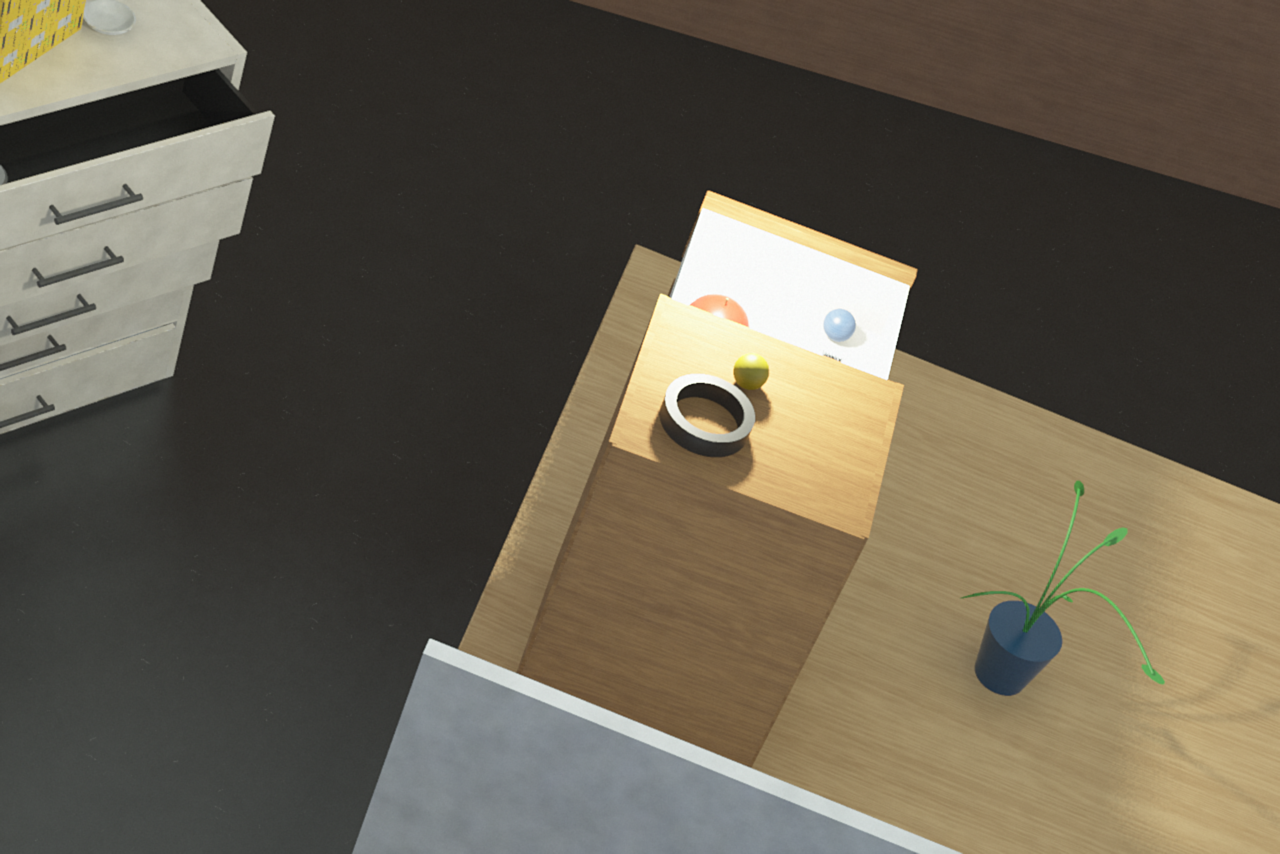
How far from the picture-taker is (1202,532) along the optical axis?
3685 mm

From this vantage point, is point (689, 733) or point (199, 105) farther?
point (199, 105)

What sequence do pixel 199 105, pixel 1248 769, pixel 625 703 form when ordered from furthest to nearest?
pixel 199 105 → pixel 1248 769 → pixel 625 703

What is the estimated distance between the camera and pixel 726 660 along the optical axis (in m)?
2.99

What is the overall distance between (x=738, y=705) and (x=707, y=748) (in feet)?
0.28

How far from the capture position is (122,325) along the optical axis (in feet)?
14.39

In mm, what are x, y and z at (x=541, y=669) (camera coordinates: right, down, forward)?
(-112, 275, 3068)

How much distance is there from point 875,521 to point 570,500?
0.41m

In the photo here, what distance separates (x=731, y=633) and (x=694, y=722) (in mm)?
157

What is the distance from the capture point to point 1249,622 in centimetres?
358.6

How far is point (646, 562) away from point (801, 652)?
20.0cm

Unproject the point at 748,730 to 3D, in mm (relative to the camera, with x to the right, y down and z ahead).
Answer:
(123, 343, 3058)

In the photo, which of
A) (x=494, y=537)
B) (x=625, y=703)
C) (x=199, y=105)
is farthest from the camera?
(x=494, y=537)

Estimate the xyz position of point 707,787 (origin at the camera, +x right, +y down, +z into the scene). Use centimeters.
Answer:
(6.4, 34.3, 257.5)

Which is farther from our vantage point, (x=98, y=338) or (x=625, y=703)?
(x=98, y=338)

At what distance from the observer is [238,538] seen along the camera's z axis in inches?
172.74

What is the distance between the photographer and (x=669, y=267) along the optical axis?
375.7 centimetres

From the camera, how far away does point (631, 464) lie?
2.83 meters

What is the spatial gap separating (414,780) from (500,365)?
221.1 cm

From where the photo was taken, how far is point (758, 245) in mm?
3189

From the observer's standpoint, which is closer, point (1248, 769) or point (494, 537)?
point (1248, 769)

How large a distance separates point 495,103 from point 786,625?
261.1 centimetres

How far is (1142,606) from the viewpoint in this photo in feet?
11.64
